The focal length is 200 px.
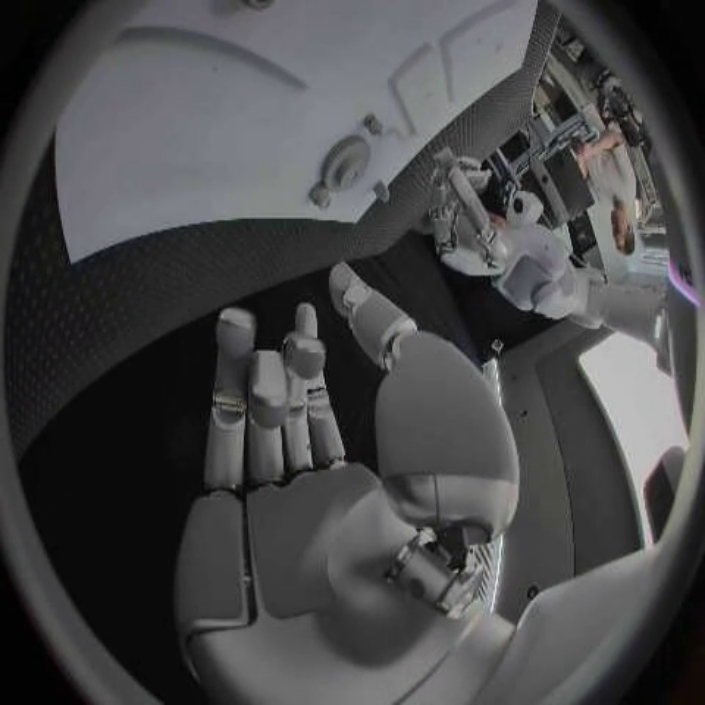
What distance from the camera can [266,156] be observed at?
0.390 ft

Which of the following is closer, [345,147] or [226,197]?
[226,197]

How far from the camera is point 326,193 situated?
7.52 inches

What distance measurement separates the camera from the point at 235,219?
0.15 metres

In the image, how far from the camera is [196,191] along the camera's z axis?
0.10 meters

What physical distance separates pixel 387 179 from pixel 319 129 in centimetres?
19.0

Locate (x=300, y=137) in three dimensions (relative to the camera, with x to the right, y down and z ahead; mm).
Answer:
(-37, -139, 123)

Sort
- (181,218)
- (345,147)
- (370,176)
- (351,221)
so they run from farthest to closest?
1. (351,221)
2. (370,176)
3. (345,147)
4. (181,218)

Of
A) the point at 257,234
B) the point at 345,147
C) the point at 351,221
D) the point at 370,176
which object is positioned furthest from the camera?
the point at 351,221

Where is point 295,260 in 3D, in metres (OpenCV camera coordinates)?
(-0.088, -0.126, 0.326)

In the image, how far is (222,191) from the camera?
0.12 meters

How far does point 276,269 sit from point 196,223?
182 mm

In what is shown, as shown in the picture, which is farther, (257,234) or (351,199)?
(351,199)

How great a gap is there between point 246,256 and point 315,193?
102 millimetres

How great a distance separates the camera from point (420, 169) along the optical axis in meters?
0.31

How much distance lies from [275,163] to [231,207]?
0.05 m

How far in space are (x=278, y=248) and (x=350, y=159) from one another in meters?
0.14

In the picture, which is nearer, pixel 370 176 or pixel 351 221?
pixel 370 176

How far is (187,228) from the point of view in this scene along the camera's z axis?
11.8cm

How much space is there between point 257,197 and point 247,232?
0.137 feet

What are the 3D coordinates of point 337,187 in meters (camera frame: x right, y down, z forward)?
(-0.010, -0.144, 0.190)

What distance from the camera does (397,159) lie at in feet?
0.77

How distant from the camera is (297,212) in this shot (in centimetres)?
21.2
